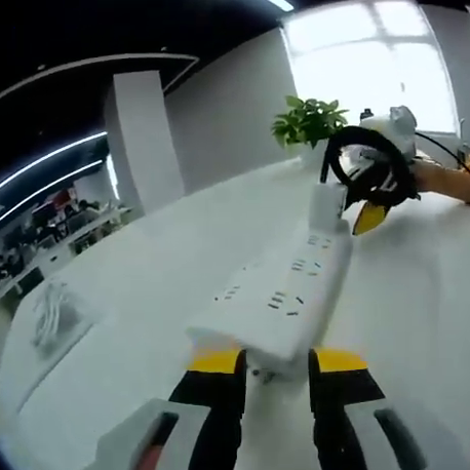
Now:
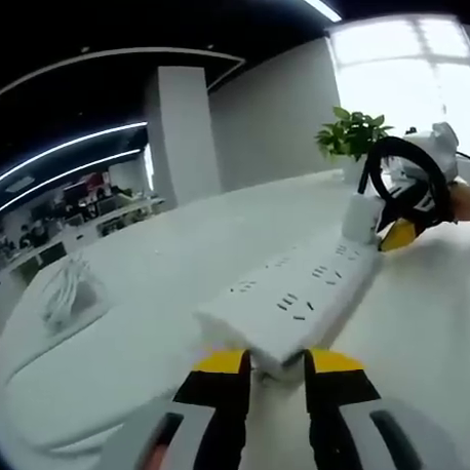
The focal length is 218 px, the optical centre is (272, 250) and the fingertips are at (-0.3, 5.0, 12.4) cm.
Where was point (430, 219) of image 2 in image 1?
[395, 198]
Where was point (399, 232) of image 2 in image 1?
[368, 214]
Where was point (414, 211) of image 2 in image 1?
[378, 193]
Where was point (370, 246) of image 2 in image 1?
[339, 233]
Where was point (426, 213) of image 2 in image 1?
[390, 193]
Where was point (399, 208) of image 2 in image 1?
[362, 192]
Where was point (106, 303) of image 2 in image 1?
[89, 319]
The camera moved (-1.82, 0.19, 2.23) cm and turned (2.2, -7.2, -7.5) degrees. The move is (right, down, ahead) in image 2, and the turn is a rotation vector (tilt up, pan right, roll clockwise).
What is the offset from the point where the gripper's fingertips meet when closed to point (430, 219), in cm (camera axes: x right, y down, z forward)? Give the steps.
Match in image 1: (395, 198)
Lens distortion: too large to triangulate
Depth ≈ 20.5 cm
Right of the camera ≈ 18.7 cm
Down from the camera ≈ -3.7 cm
Offset = (right, down, depth) - fingertips = (18.7, -3.7, 20.5) - (-0.3, 5.0, 12.4) = (19.0, -8.7, 8.1) cm
Is that point where the fingertips would close? no
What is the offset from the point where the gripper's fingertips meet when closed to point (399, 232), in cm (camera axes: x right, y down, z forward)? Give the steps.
Match in image 1: (368, 214)
Lens distortion: too large to triangulate
Depth ≈ 21.6 cm
Right of the camera ≈ 14.5 cm
Down from the camera ≈ -2.1 cm
Offset = (right, down, depth) - fingertips = (14.5, -2.1, 21.6) - (-0.3, 5.0, 12.4) = (14.8, -7.1, 9.2) cm
Is that point where the fingertips would close? no
